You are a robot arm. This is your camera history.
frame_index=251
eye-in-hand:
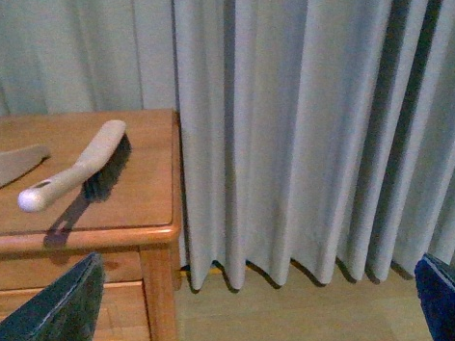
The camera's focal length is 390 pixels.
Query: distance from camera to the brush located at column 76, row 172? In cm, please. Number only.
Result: 43.3
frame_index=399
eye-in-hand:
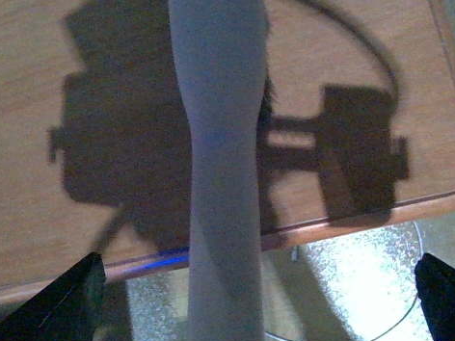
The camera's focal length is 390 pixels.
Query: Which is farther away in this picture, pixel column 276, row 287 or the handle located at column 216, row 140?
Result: pixel column 276, row 287
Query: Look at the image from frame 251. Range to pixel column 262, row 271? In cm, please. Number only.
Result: 116.7
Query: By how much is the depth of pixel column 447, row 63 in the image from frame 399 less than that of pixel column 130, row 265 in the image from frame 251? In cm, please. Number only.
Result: 32.4
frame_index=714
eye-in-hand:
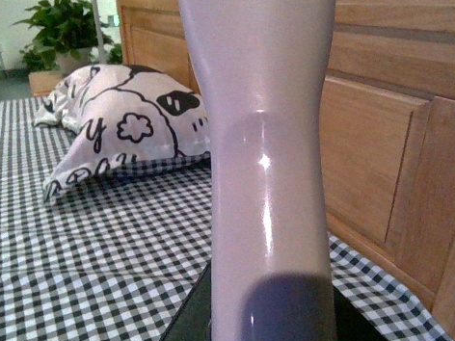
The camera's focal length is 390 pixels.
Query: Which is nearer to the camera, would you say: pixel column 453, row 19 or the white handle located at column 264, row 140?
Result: white handle located at column 264, row 140
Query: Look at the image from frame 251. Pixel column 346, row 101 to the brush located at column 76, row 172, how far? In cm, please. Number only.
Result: 61.9
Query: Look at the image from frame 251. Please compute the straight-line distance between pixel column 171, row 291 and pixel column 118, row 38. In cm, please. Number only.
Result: 50.1
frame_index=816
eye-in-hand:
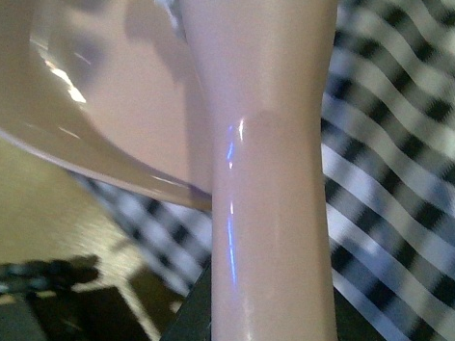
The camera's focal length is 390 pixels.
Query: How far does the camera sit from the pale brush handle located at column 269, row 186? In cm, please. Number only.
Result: 7.3
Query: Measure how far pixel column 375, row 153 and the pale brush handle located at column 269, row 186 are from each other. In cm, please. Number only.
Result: 10.1
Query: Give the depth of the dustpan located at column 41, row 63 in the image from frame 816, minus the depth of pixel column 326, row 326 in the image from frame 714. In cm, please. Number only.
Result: 12.6
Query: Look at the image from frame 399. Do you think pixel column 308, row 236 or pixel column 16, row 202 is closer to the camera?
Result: pixel column 308, row 236
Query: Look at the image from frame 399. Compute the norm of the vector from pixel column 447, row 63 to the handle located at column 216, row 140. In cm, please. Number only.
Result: 11.2
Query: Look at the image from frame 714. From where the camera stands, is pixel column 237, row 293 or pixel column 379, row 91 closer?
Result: pixel column 237, row 293
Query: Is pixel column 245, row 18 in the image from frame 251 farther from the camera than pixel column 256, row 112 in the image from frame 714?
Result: yes
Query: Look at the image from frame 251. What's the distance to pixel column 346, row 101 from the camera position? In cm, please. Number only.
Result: 84.8
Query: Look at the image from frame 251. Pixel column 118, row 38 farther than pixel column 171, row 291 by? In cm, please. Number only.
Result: 22.9
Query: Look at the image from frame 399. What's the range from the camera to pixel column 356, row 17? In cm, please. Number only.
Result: 18.1
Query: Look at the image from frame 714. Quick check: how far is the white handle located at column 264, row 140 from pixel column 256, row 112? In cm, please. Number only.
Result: 0.7
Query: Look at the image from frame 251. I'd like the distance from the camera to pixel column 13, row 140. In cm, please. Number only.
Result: 67.4
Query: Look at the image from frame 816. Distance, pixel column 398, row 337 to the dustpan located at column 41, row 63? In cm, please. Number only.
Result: 20.3
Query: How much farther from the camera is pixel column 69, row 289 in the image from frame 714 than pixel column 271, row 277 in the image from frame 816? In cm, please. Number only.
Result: 42.8
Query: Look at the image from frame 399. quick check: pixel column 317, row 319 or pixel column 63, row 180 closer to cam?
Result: pixel column 63, row 180
